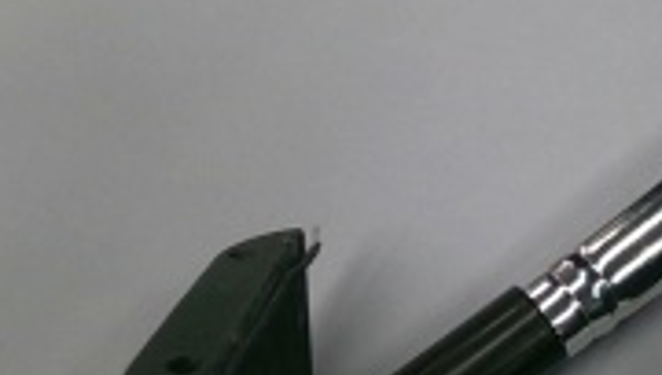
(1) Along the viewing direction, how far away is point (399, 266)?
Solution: That's 11.5 cm.
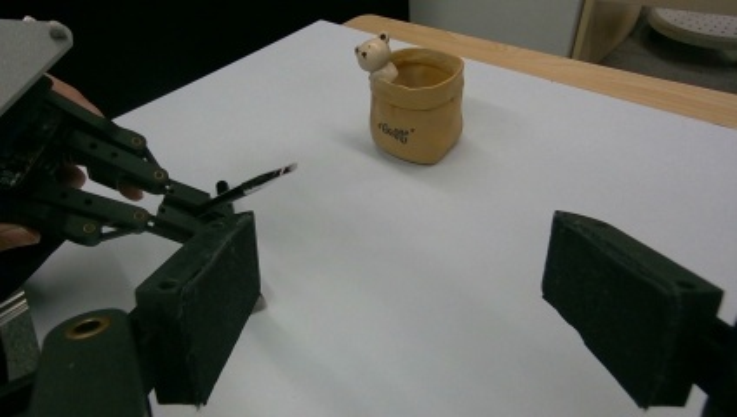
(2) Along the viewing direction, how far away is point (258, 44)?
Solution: That's 110.9 cm.
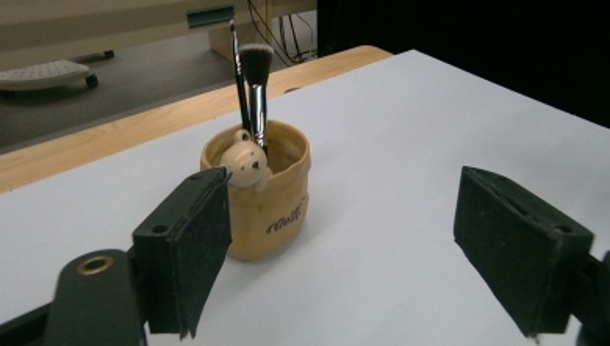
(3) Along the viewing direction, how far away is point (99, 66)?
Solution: That's 182.0 cm.
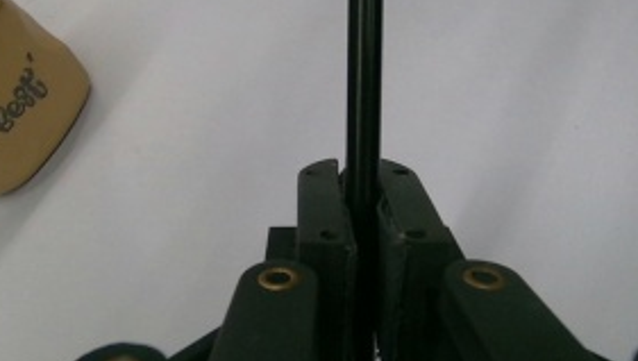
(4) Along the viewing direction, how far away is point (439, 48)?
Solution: That's 19.6 cm.
